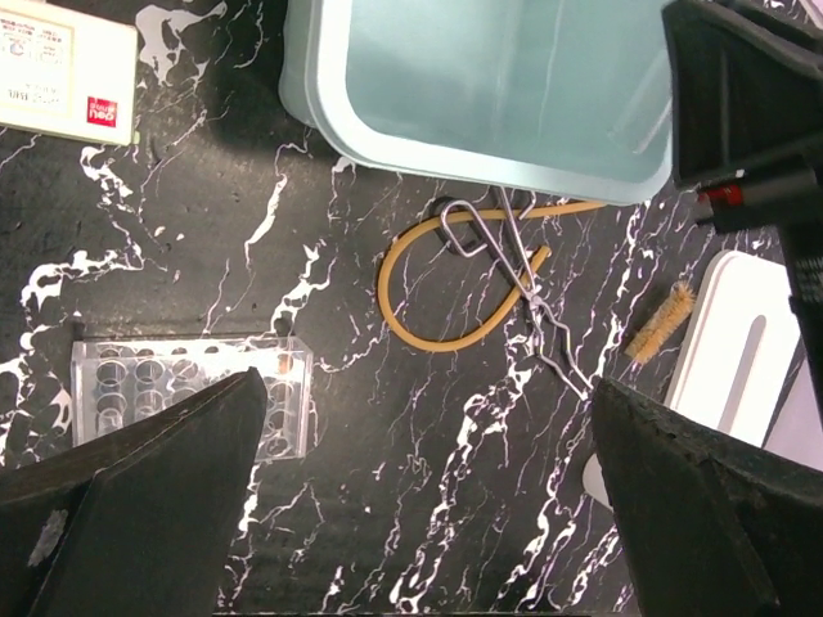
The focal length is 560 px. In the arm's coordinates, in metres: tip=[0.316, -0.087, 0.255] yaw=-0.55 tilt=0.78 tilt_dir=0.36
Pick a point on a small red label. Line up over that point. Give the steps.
Small red label: pixel (99, 108)
Going straight down, the gripper lands at: (230, 248)
Gap right in the image ≈ -0.061 m
Gap up in the image ≈ 0.079 m
Image right, in the arm's axes = (cos(yaw), sin(yaw)) = (cos(-0.55), sin(-0.55)) = (0.853, -0.523)
Image up, in the arm's axes = (-sin(yaw), cos(yaw)) = (0.523, 0.853)
Move = gap right × image right + gap up × image up = -0.061 × (0.853, -0.523) + 0.079 × (0.523, 0.853) = (-0.011, 0.099) m
New position = tip + move = (0.316, -0.087) + (-0.011, 0.099) = (0.305, 0.012) m
Distance to move = √((-0.011)² + 0.099²) = 0.100 m
Lined up already (within 0.02 m)? 0.100 ≥ 0.02, so no
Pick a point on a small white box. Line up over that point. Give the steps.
Small white box: pixel (12, 63)
Going straight down, the gripper lands at: (230, 248)
Gap right in the image ≈ -0.092 m
Gap up in the image ≈ 0.097 m
Image right, in the arm's axes = (cos(yaw), sin(yaw)) = (cos(-0.55), sin(-0.55)) = (0.853, -0.523)
Image up, in the arm's axes = (-sin(yaw), cos(yaw)) = (0.523, 0.853)
Move = gap right × image right + gap up × image up = -0.092 × (0.853, -0.523) + 0.097 × (0.523, 0.853) = (-0.028, 0.131) m
New position = tip + move = (0.316, -0.087) + (-0.028, 0.131) = (0.288, 0.044) m
Distance to move = √((-0.028)² + 0.131²) = 0.134 m
Lined up already (within 0.02 m)? 0.134 ≥ 0.02, so no
